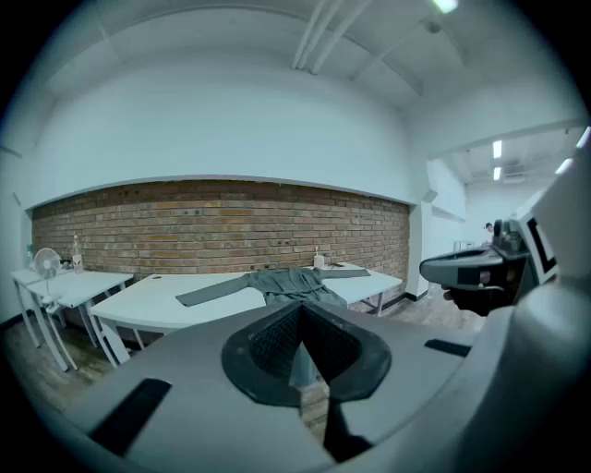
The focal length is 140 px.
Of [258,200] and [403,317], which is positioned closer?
[258,200]

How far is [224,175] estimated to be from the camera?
803 millimetres

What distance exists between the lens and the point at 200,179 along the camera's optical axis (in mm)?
845

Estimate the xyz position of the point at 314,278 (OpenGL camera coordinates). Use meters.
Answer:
(0.095, -0.266, -0.817)

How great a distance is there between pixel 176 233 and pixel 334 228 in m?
1.271

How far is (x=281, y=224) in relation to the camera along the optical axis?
106.8 cm

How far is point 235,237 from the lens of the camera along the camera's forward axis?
950 millimetres

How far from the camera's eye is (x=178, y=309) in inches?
16.28

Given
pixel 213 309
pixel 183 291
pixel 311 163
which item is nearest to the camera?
pixel 213 309

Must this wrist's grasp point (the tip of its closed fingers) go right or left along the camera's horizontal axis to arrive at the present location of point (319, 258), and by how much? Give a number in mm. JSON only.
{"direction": "right", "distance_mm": 155}

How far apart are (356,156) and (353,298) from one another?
123.7 centimetres

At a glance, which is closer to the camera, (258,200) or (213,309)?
(213,309)

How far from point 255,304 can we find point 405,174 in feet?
7.163

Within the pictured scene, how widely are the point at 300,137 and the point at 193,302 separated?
125.5 cm

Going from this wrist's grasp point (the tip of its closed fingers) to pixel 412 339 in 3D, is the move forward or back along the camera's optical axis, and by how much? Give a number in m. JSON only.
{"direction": "back", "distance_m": 0.066}

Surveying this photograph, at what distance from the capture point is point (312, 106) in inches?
39.07

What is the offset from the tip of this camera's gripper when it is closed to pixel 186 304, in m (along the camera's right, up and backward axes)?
(-0.474, -0.238, -0.341)

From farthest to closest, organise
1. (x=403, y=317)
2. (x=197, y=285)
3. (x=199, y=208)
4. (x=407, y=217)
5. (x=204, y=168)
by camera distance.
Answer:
(x=407, y=217)
(x=403, y=317)
(x=199, y=208)
(x=204, y=168)
(x=197, y=285)

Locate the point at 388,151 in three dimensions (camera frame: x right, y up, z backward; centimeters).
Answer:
(108.6, 102.0, -136.7)

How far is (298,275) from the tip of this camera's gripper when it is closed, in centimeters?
78.5

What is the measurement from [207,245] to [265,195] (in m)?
0.561

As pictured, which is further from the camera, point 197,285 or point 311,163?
point 311,163

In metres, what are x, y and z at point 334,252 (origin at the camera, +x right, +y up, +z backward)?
(0.331, -0.165, -1.250)

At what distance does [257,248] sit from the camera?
100.6 centimetres

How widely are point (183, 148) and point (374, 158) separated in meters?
1.693

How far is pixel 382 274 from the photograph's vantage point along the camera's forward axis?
867mm

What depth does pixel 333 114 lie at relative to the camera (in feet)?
3.533
